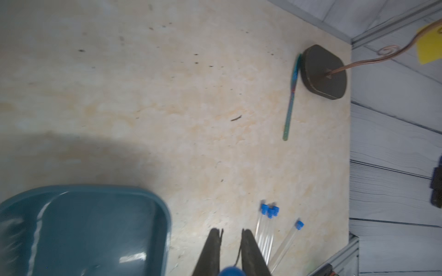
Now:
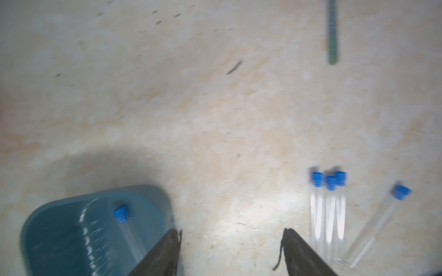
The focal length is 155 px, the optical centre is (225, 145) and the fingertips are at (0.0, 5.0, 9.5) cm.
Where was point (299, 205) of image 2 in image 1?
[250, 226]
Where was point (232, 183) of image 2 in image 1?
[211, 201]
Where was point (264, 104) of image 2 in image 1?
[246, 150]
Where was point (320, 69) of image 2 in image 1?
[278, 140]
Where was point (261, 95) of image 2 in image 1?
[246, 143]
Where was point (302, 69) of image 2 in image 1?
[270, 136]
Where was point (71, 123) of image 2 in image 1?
[73, 102]
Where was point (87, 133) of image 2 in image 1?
[89, 119]
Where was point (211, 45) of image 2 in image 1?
[226, 97]
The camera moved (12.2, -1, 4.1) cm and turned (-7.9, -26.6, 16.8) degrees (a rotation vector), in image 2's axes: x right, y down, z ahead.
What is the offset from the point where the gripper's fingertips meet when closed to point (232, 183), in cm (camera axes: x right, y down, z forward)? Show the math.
In image 1: (211, 201)
Lens distortion: small
Corrected for the turn = (211, 201) rotated by (7.9, 26.6, -16.8) degrees = (299, 172)
Shift in x = 299 - 232 = 67 px
Pixels from centre = 299 - 225 = 74 px
Depth = (focal length * move right - pixels from centre * move ahead) / shift = (155 * 12.2 - 74 * 4.1) / 67 = (1891 - 303.4) / 67 = 1587.6 / 67 = 23.7 cm
Right of the camera ≈ 1.0 cm
Down from the camera ≈ 5.4 cm
From the fingertips = (right, down, depth) - fingertips = (1.0, 5.4, 23.7) - (0.0, 5.0, 9.5) = (1.0, 0.4, 14.2) cm
Would closing now pinch that exact spot? no
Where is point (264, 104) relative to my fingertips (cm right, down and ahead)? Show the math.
In image 1: (246, 150)
Lens distortion: small
Corrected for the turn = (246, 150) rotated by (7.9, 26.6, -16.8) degrees = (327, 108)
Shift in x = 327 - 264 = 63 px
Pixels from centre = 327 - 225 = 102 px
Depth = (focal length * move right - pixels from centre * move ahead) / shift = (155 * 12.2 - 102 * 4.1) / 63 = (1891 - 418.2) / 63 = 1472.8 / 63 = 23.4 cm
Right of the camera ≈ 5.8 cm
Down from the camera ≈ -5.8 cm
From the fingertips = (right, down, depth) - fingertips = (5.8, -5.8, 23.4) - (0.0, 5.0, 9.5) = (5.8, -10.8, 13.9) cm
Would closing now pinch that exact spot? no
